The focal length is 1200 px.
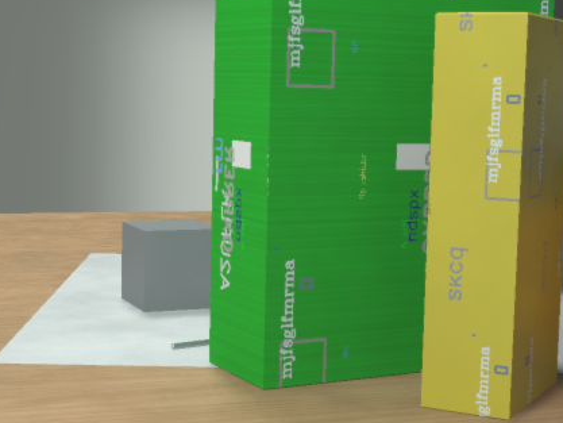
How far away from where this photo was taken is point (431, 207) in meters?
0.520

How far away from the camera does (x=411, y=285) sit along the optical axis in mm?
586

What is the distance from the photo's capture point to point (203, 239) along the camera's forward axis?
0.742m

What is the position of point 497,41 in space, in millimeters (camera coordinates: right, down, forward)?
(90, -71, 501)

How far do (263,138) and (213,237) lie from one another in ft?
0.237

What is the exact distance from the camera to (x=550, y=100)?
1.753ft

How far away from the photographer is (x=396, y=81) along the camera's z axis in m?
0.569

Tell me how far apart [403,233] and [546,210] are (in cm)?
7.3

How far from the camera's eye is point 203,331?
2.229 ft

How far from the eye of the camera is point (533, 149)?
0.516 metres

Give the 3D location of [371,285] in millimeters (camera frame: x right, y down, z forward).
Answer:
(43, 36, 575)

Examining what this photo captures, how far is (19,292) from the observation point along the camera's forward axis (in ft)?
2.591

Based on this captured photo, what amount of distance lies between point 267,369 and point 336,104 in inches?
4.97

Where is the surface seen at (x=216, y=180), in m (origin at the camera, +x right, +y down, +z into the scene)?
(-0.032, -0.015, 0.589)

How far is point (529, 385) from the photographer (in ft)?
1.766
